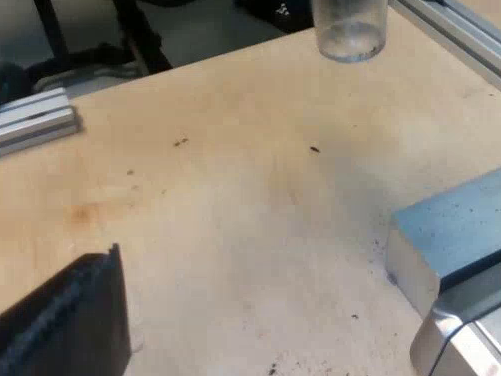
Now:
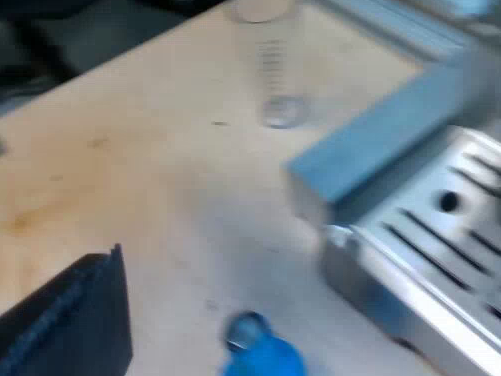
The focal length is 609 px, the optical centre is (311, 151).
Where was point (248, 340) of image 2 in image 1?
out of view
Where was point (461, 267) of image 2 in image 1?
out of view
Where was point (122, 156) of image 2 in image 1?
[203, 164]
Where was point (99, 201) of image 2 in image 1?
[169, 209]
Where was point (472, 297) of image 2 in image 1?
out of view
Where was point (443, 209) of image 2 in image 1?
out of view
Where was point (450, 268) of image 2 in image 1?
out of view
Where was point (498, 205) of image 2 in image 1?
out of view
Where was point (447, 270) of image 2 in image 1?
out of view
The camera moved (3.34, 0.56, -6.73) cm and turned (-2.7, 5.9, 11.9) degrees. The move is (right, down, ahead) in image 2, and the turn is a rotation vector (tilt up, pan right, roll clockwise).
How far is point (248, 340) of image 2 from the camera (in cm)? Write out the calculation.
Same point in image 1: out of view, so can't triangulate
Depth ≈ 31.9 cm
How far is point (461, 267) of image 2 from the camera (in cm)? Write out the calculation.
Same point in image 1: out of view, so can't triangulate
Depth ≈ 34.6 cm
